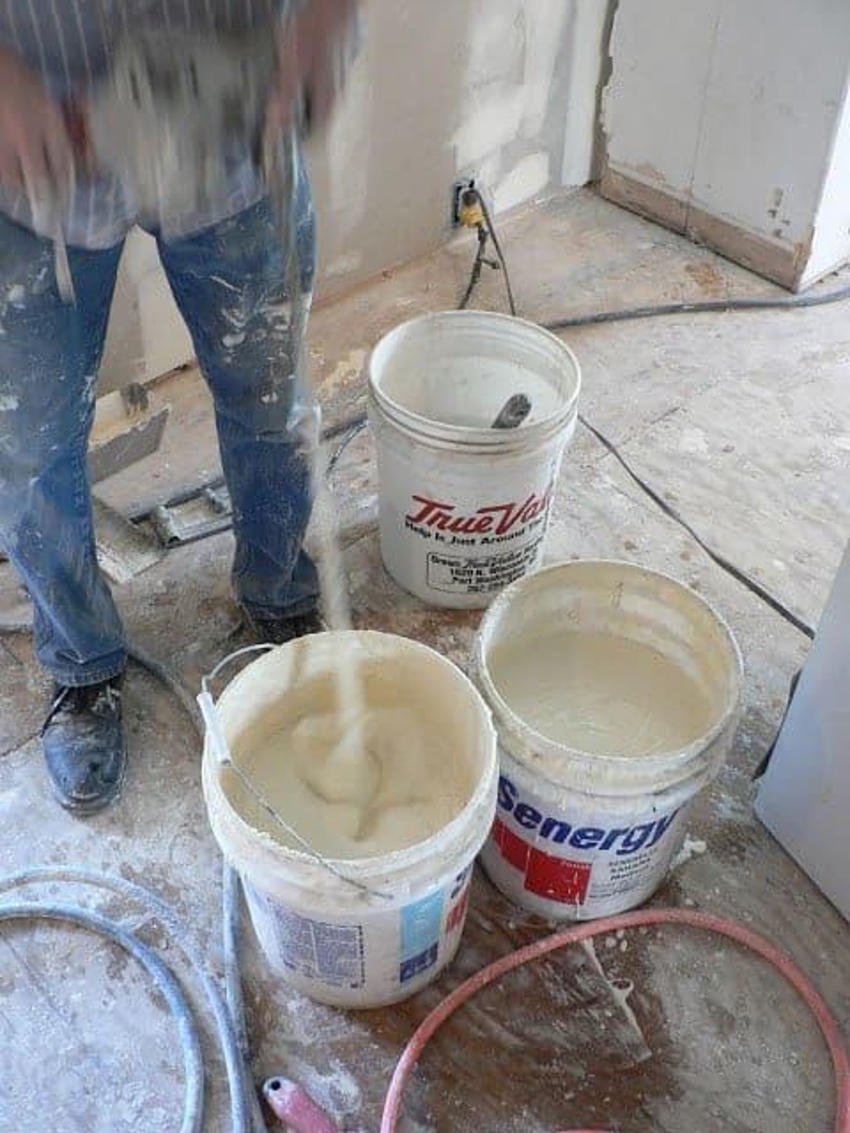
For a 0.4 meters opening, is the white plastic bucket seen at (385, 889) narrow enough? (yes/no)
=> Yes.
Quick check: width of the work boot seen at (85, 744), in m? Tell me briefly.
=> Best guess: 0.10 meters.
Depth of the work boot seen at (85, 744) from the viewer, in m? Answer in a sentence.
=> It's 2.08 meters away.
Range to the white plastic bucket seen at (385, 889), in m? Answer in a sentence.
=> It's about 1.72 meters away.
